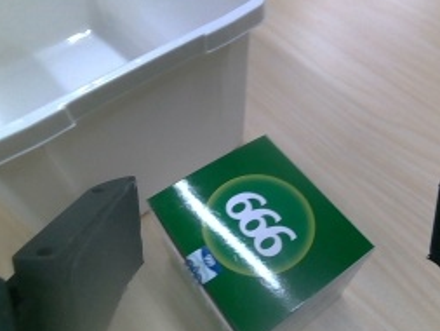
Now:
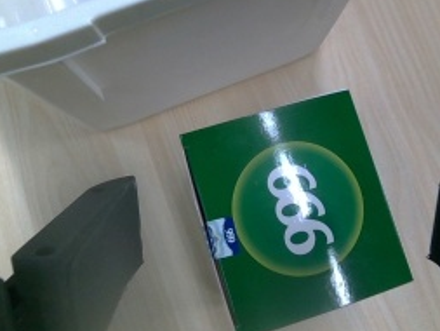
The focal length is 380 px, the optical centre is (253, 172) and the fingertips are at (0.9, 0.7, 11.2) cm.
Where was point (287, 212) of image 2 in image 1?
[251, 227]
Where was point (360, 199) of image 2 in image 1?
[306, 202]
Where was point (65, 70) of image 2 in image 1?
[43, 157]
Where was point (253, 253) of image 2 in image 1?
[233, 267]
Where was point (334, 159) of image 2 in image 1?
[274, 180]
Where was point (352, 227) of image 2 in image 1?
[307, 224]
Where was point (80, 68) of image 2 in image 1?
[55, 157]
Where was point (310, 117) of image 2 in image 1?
[245, 158]
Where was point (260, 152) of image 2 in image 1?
[214, 191]
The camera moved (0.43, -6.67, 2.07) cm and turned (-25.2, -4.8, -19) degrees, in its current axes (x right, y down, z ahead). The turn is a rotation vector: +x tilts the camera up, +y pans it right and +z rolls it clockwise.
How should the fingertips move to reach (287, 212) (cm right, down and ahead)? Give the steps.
Match in image 1: (251, 227)
Lens distortion: small
With the camera's turn undone = (251, 227) rotated by (25.2, 4.8, 19) degrees = (293, 61)
Parallax in y = 61 − 212 = -151 px
Pixels from centre = 61 − 172 = -111 px
Depth = (focal length × move down − pixels from centre × move ahead) ÷ parallax = (380 × (-6.67) − (-111) × 2.07) ÷ (-151) = (-2534.6 − (-229.77)) ÷ (-151) = -2304.83 ÷ (-151) = 15.3 cm
Right of the camera = (x − centre x) × depth ÷ focal length = (287 − 253) × 15.3 ÷ 380 = 1.4 cm
Down from the camera = (y − centre y) × depth ÷ focal length = (212 − 172) × 15.3 ÷ 380 = 1.6 cm
Offset = (right, down, depth) − fingertips = (1.4, 1.6, 15.3) − (0.9, 0.7, 11.2) = (0.5, 0.9, 4.1) cm
Between the fingers? no
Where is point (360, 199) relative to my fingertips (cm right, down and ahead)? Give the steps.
Match in image 1: (306, 202)
Lens distortion: small
With the camera's turn undone = (306, 202) rotated by (25.2, 4.8, 19) degrees = (358, 54)
Parallax in y = 54 − 199 = -145 px
Pixels from centre = 54 − 172 = -118 px
Depth = (focal length × move down − pixels from centre × move ahead) ÷ parallax = (380 × (-6.67) − (-118) × 2.07) ÷ (-145) = (-2534.6 − (-244.26)) ÷ (-145) = -2290.34 ÷ (-145) = 15.8 cm
Right of the camera = (x − centre x) × depth ÷ focal length = (360 − 253) × 15.8 ÷ 380 = 4.4 cm
Down from the camera = (y − centre y) × depth ÷ focal length = (199 − 172) × 15.8 ÷ 380 = 1.1 cm
Offset = (right, down, depth) − fingertips = (4.4, 1.1, 15.8) − (0.9, 0.7, 11.2) = (3.5, 0.4, 4.6) cm
Between the fingers? no
